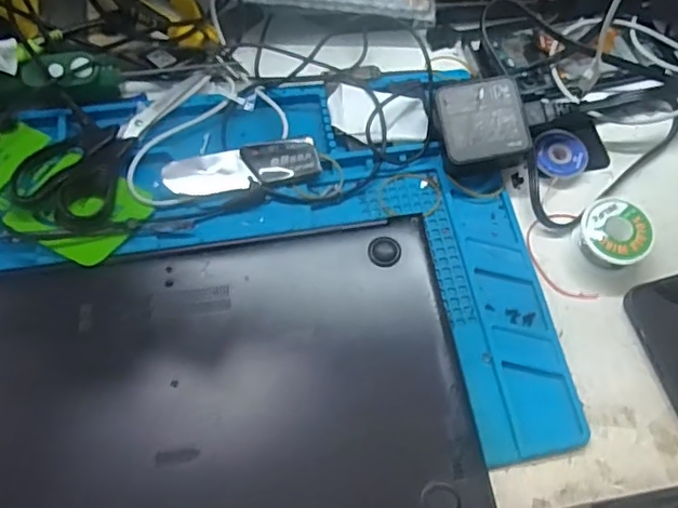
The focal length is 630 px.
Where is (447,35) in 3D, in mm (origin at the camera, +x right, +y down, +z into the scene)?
(98, -197, 558)

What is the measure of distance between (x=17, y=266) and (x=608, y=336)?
411 millimetres

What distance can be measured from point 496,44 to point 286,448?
37.6 cm

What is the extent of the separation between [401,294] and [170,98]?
0.247m

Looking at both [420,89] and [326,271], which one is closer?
[326,271]

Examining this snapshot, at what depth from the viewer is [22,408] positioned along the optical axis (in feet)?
1.316

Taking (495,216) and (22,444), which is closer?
(22,444)

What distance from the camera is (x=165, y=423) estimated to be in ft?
1.277

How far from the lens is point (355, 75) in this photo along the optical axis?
51.9 cm

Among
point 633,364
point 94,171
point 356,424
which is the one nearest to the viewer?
point 356,424

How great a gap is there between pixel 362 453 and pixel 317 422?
0.110 feet

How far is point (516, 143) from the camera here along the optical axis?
46.0 cm

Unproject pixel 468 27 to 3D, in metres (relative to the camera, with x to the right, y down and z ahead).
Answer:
(0.117, -0.203, 0.554)

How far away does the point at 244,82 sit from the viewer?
0.516 m

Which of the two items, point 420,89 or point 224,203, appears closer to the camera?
point 224,203

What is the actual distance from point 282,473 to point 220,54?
33.1 centimetres

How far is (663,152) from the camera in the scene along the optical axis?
0.511 metres

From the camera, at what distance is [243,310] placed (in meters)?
0.421

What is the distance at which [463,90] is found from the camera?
471 millimetres

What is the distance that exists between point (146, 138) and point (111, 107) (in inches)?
1.82

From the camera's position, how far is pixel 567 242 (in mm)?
467

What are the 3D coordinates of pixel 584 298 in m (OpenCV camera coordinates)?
(0.181, 0.033, 0.446)

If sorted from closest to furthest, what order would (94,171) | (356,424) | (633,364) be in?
(356,424)
(633,364)
(94,171)
